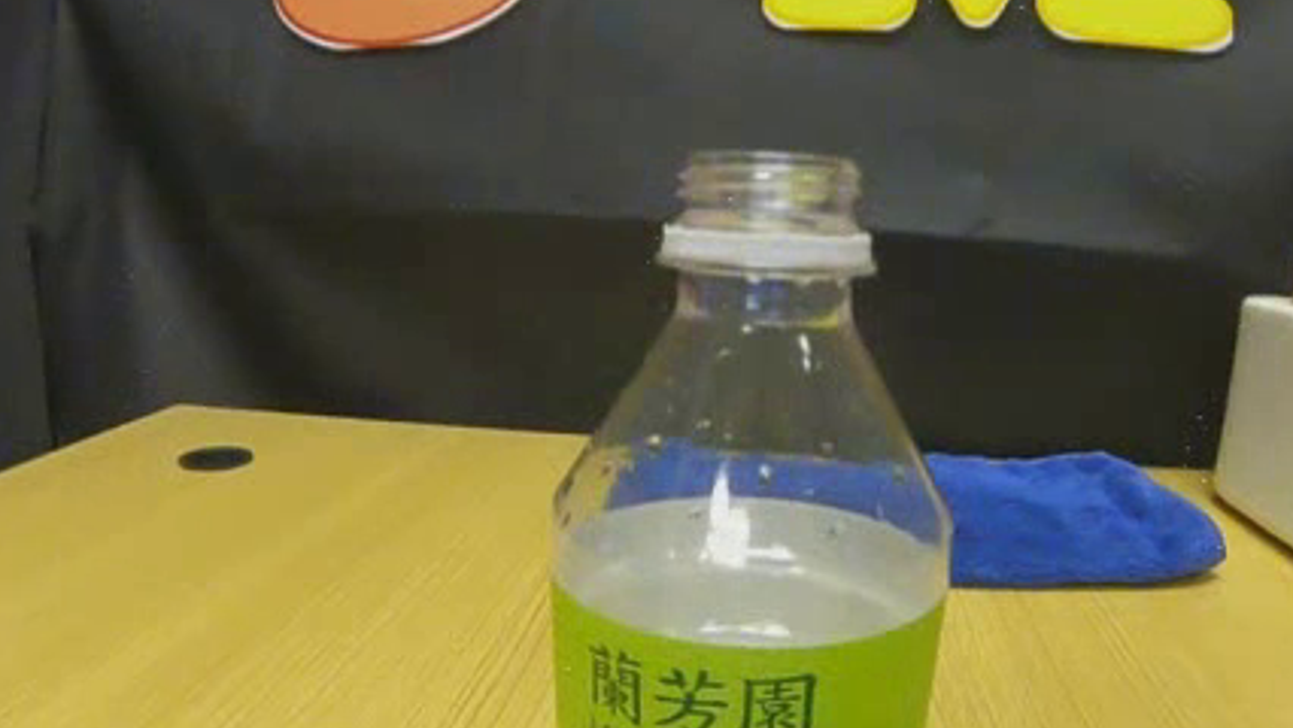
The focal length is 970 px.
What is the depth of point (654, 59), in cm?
62.0
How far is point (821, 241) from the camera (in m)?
0.12
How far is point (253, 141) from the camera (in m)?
0.67
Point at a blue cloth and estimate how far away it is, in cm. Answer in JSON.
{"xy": [1069, 523], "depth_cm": 47.3}
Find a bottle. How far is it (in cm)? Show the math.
Pixel: (748, 508)
Edges: (558, 634), (937, 646)
Span in the image = √((937 - 558)² + (646 - 634)²) = 379 px
Actual span ≈ 5.2 cm
Depth = focal length · actual span / span in the image = 970 · 5.2 / 379 = 13.3 cm
